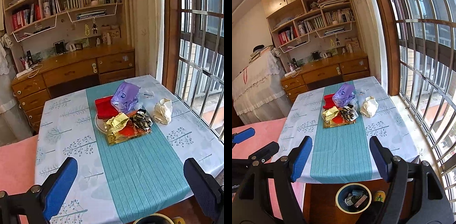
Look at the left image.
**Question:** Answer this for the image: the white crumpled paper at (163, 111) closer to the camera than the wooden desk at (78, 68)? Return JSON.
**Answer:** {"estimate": true}

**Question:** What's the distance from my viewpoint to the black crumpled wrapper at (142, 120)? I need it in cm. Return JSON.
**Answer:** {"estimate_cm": 50}

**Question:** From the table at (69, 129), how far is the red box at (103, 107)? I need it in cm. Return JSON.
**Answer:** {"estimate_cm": 18}

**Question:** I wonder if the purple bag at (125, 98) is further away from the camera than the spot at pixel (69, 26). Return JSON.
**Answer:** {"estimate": false}

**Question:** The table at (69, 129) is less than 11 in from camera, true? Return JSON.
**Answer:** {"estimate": false}

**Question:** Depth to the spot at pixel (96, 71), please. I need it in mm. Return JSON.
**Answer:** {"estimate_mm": 1259}

